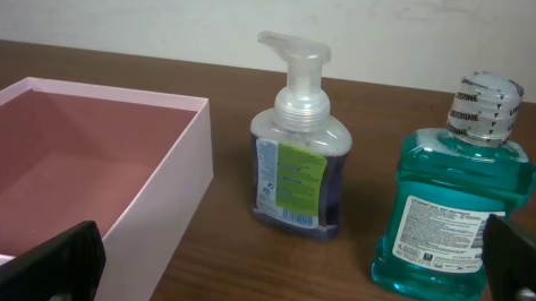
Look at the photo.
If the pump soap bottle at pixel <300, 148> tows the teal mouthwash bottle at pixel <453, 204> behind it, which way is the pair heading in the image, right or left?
Left.

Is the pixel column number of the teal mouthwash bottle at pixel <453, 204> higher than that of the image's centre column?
Yes.

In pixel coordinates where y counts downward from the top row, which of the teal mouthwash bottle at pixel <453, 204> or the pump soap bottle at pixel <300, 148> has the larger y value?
The teal mouthwash bottle.

